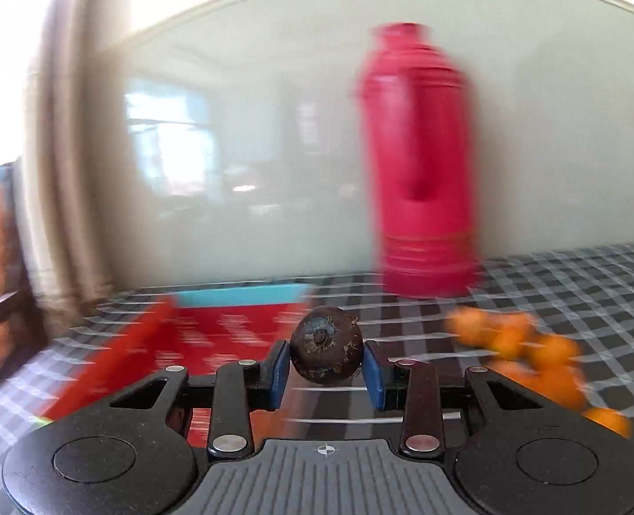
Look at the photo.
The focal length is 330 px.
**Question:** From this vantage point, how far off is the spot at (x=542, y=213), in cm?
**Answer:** 46.2 centimeters.

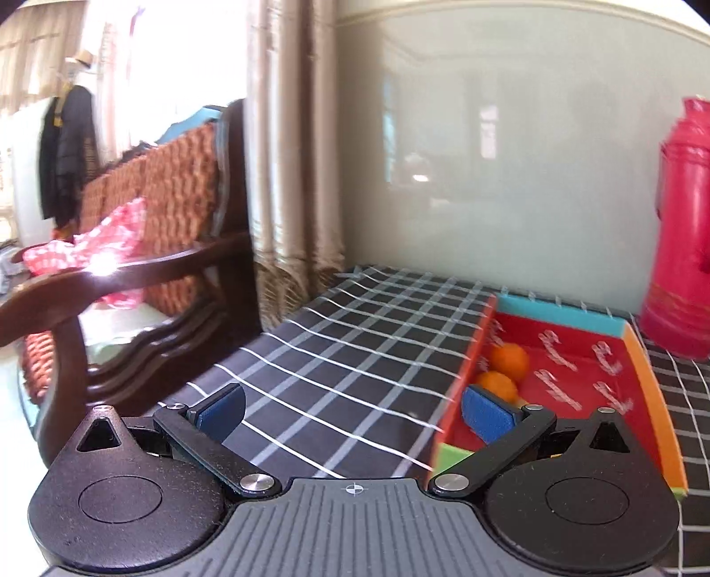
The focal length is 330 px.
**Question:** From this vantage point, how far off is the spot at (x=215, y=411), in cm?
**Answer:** 10.3 centimeters.

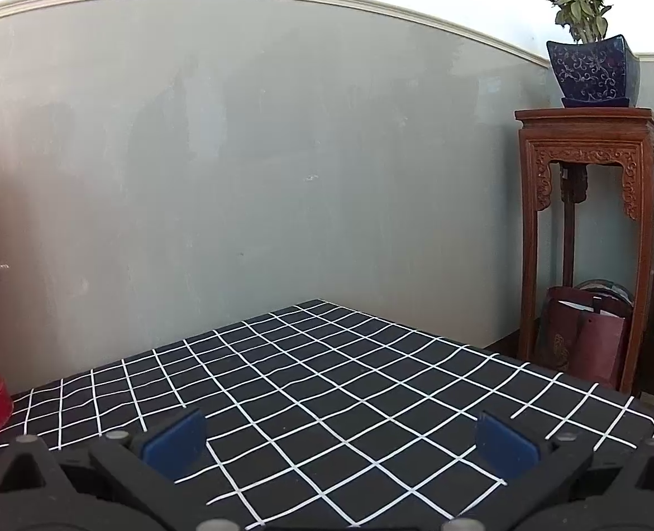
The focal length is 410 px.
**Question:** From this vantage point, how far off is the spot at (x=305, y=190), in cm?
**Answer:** 66.0 centimeters.

